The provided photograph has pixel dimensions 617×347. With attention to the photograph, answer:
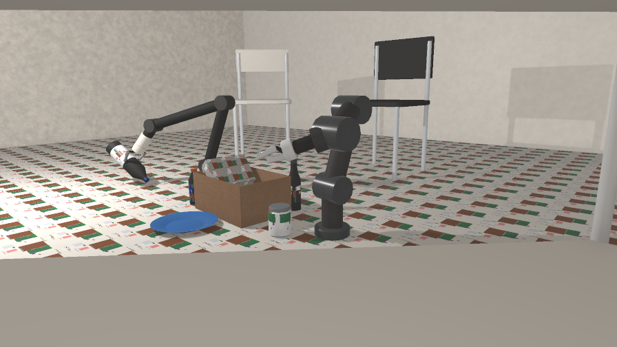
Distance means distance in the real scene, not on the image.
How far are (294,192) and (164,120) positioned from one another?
2.880ft

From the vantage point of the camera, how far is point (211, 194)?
1.688m

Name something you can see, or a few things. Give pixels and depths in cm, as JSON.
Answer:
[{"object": "box", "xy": [229, 169], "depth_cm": 177.4}, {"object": "bottle", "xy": [295, 186], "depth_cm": 174.3}, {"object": "jar", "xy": [279, 219], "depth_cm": 142.9}]

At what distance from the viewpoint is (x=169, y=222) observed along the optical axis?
5.269 ft

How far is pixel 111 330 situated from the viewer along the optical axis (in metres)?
0.225

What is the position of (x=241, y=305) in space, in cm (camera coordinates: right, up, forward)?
(-4.3, -8.4, 24.9)

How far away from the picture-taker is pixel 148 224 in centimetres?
160.0

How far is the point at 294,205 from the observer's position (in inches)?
69.29

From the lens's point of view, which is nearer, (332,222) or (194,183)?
(332,222)

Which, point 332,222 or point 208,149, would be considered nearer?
point 332,222

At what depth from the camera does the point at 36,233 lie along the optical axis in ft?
4.953

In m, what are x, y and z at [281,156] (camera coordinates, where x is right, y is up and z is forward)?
(-0.088, 0.055, 1.272)

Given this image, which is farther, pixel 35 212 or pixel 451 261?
pixel 35 212

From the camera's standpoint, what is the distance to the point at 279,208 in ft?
4.674

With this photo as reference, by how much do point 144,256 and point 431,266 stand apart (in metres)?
0.231

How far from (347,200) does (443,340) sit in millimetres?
1209

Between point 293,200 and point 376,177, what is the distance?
2.723 feet

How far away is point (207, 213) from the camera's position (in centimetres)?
168.0
